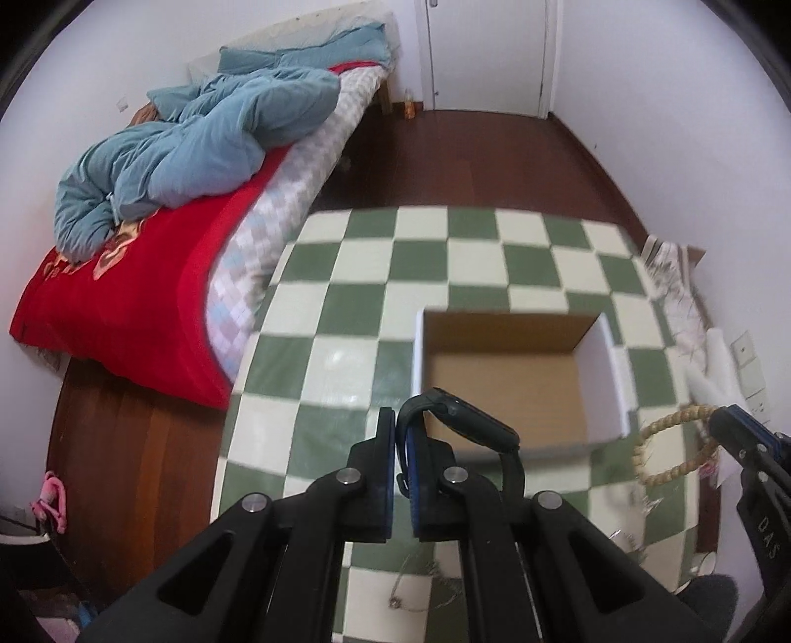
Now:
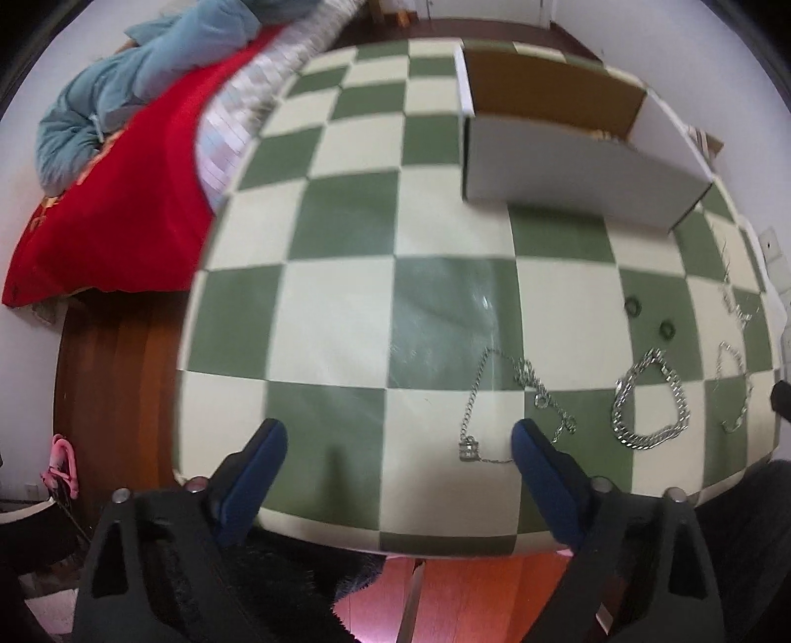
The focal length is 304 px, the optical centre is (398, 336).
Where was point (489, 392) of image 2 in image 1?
[410, 575]
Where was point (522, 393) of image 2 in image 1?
[430, 577]
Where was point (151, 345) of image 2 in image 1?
[154, 427]
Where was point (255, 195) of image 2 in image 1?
[257, 402]
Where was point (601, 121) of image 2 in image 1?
[549, 344]
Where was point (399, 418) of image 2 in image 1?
[356, 582]
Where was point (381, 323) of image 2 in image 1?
hidden
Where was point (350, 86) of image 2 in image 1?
[337, 281]
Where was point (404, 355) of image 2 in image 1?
[360, 551]
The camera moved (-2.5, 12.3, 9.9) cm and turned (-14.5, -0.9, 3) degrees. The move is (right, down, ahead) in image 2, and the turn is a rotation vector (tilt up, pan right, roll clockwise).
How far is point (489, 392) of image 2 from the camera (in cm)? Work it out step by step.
Match in image 1: (410, 575)
Lens distortion: too large to triangulate
Depth by eye ~ 15.5 cm
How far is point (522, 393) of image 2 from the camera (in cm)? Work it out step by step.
Match in image 1: (430, 577)
Lens distortion: too large to triangulate
Depth by eye ~ 15.2 cm
